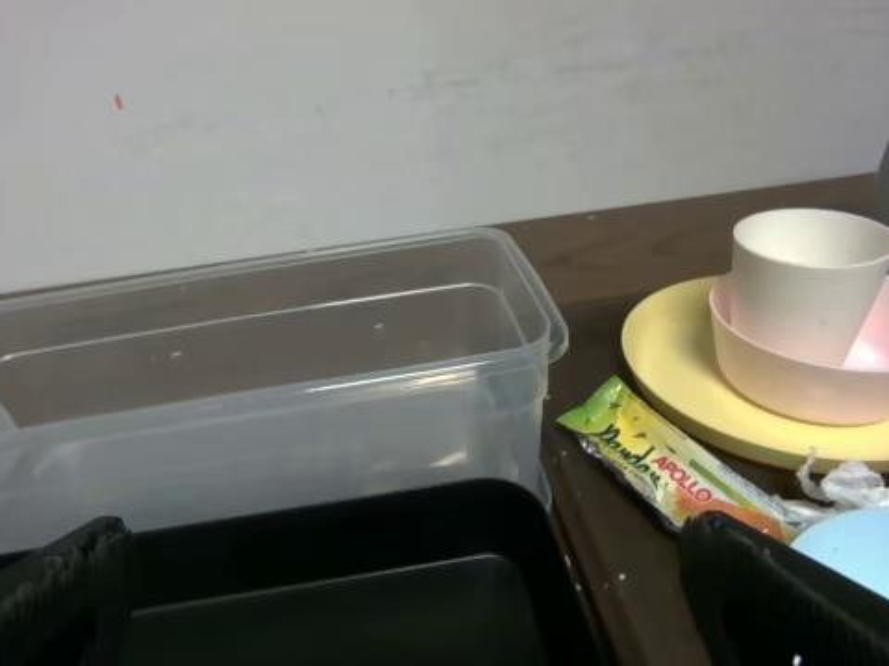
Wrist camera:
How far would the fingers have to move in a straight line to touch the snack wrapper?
It's 9.7 in.
